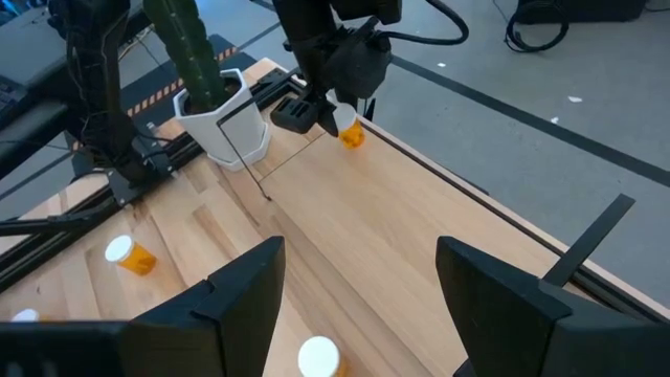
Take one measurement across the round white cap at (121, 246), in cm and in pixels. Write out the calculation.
True size: about 4.5 cm
Opposite edges: (105, 255), (132, 242)
Size in the image = sqrt((132 - 105)^2 + (255 - 242)^2) = 30 px
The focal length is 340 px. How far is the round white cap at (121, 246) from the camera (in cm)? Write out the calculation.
Distance from the camera = focal length * true size / size in the image = 340 * 4.5 / 30 = 51.0 cm
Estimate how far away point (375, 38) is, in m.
0.371
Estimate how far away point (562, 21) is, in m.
1.832
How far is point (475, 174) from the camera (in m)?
1.536
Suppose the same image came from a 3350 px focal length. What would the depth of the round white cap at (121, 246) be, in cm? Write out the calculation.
Distance from the camera = focal length * true size / size in the image = 3350 * 4.5 / 30 = 502.5 cm
